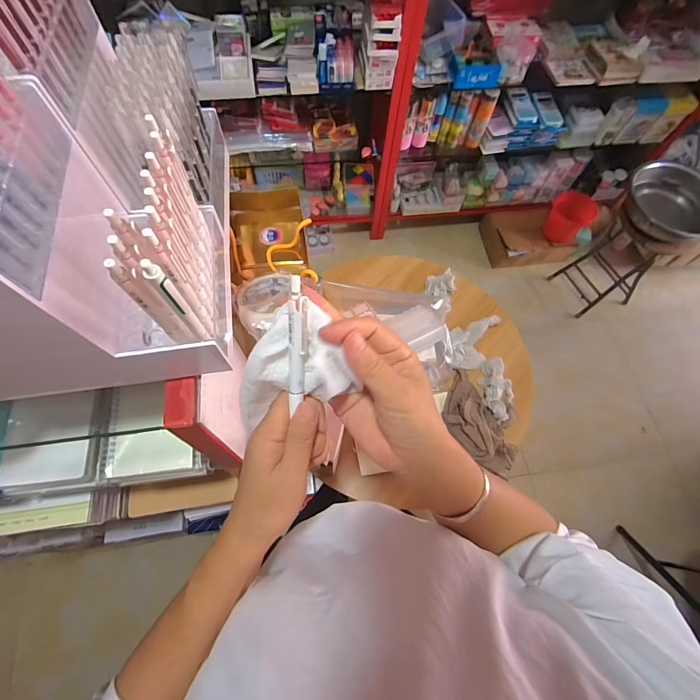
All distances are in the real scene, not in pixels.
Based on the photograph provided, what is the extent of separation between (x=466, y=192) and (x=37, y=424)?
1638 millimetres

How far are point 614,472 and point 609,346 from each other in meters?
0.527

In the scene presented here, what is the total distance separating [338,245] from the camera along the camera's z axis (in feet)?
5.626

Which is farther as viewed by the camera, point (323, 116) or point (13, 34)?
point (323, 116)

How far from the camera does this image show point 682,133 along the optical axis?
4.593 feet

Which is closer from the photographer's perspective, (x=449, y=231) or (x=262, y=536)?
(x=262, y=536)

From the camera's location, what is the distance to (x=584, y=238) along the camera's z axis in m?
1.668

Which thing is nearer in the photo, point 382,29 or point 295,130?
point 382,29

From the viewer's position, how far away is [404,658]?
21.0cm

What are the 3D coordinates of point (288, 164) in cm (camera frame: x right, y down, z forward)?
(-26.4, -78.9, 154.3)

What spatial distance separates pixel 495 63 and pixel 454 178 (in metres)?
0.425

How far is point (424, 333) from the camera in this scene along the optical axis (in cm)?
72.7

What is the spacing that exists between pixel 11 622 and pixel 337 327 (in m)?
1.548

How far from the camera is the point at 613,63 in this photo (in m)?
1.143

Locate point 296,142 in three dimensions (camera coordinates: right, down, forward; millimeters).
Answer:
(-190, -737, 1286)

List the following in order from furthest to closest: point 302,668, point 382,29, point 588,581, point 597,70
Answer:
point 597,70 > point 382,29 > point 588,581 > point 302,668

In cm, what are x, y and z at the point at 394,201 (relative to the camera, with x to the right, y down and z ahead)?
(18.9, -63.4, 155.2)

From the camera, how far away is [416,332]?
0.728 meters

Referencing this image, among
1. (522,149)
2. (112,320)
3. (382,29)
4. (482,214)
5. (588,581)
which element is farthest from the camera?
(482,214)

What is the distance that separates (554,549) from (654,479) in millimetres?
1455

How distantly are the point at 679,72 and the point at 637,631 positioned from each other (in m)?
1.637

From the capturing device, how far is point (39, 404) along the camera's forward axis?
479mm

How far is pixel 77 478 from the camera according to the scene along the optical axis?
1.488ft
